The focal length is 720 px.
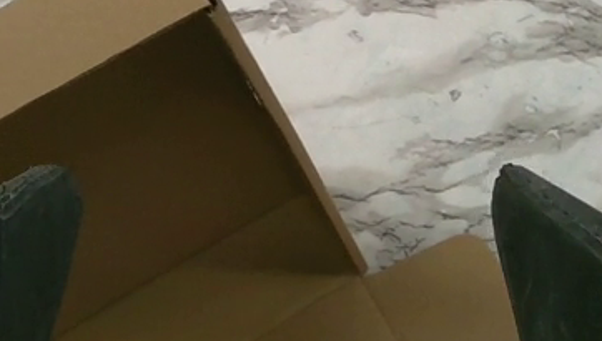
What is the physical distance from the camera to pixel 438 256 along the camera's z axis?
34.5cm

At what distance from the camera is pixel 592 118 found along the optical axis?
0.360 metres

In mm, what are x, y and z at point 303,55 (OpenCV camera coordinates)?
(2, -71, 443)

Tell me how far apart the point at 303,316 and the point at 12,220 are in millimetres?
243

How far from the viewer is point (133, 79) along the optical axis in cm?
27.4

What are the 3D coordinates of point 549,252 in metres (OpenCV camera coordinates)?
(0.039, 0.013, 0.116)

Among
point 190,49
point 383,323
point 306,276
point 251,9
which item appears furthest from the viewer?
point 251,9

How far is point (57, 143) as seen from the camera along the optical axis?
28.0 centimetres

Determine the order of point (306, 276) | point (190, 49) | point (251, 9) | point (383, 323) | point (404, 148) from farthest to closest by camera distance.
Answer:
point (251, 9) > point (404, 148) > point (306, 276) > point (383, 323) > point (190, 49)

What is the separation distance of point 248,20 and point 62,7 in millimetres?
251

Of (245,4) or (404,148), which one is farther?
(245,4)

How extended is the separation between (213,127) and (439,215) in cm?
12.1

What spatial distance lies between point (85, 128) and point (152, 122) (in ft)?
0.090

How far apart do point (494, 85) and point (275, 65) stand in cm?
13.5

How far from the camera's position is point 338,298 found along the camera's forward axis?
1.148 ft

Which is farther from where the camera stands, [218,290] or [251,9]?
[251,9]

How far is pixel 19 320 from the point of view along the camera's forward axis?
0.124 meters

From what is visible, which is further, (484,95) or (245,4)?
(245,4)

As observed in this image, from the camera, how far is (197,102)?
0.299m

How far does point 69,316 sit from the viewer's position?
37.7cm

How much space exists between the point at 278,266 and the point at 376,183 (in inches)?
2.58

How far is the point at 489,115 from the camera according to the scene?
379 mm

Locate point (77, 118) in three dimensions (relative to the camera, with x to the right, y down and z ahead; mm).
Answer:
(-85, -20, 276)
